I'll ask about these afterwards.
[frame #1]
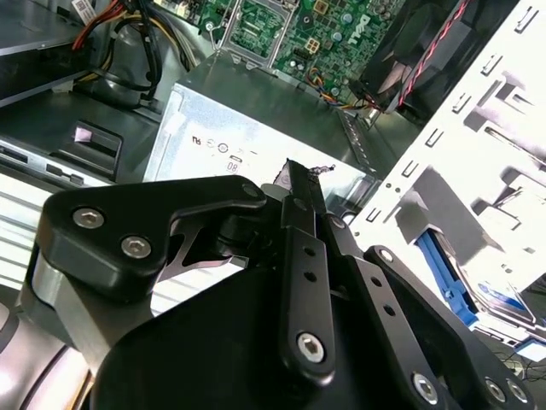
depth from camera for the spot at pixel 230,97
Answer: Somewhere near 21.8cm.
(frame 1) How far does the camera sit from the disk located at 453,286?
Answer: 31.5cm from the camera.
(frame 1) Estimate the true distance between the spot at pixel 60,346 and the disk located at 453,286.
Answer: It comes to 43.5cm.
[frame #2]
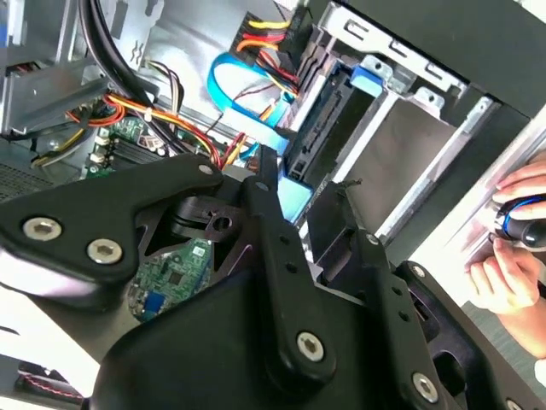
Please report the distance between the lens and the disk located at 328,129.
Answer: The depth is 19.7cm.
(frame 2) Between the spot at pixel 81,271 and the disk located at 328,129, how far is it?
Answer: It's about 16.2cm.
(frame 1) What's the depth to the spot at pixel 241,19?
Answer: Roughly 29.7cm.
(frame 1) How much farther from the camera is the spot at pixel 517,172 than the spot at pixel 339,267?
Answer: 26.8cm.
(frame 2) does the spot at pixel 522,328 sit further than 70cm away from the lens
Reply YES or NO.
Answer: NO
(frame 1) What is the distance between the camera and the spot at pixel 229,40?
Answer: About 30.2cm.
